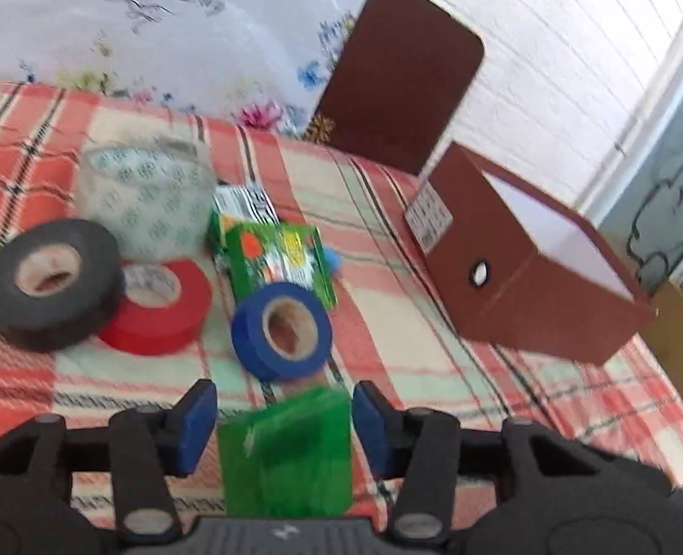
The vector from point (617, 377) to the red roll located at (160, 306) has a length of 21.9 in.
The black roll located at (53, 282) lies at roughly 7.3 in from the camera.
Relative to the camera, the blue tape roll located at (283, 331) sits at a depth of 9.9 in.
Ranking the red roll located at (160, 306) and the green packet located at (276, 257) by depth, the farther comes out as the green packet.
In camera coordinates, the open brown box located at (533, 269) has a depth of 13.1 in.
